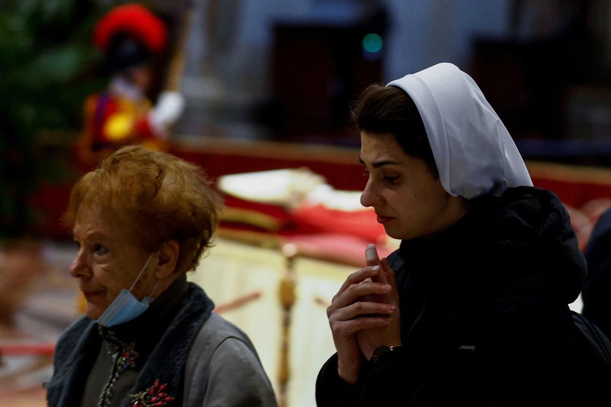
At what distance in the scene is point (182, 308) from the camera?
382 cm

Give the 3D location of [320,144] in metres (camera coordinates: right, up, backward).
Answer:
(0.19, 0.74, -21.12)

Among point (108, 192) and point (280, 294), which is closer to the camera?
point (108, 192)

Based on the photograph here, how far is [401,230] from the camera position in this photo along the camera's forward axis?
10.6 ft

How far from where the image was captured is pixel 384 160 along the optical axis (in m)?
3.20

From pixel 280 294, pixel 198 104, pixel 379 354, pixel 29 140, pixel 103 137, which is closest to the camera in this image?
pixel 379 354

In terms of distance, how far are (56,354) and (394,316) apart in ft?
3.67

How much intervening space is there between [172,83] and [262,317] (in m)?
6.91

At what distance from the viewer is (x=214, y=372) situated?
3.56m

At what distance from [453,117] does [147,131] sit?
924 centimetres

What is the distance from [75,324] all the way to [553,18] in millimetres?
24269

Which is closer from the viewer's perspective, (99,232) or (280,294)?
(99,232)

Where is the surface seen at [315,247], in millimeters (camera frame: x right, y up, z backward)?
(53, -224, -8492)

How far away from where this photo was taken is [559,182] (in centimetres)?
1212

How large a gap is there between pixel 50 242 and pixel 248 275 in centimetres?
910

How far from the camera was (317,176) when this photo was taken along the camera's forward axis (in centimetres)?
1188

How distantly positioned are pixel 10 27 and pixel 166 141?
2262 millimetres

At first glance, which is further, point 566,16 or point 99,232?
point 566,16

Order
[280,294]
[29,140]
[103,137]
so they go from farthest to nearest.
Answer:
[29,140]
[103,137]
[280,294]

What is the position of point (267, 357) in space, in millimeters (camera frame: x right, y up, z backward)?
(-205, -835, -9047)

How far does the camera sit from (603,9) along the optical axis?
88.7 feet

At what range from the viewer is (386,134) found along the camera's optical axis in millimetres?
3199

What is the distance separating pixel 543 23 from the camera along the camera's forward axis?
27594mm
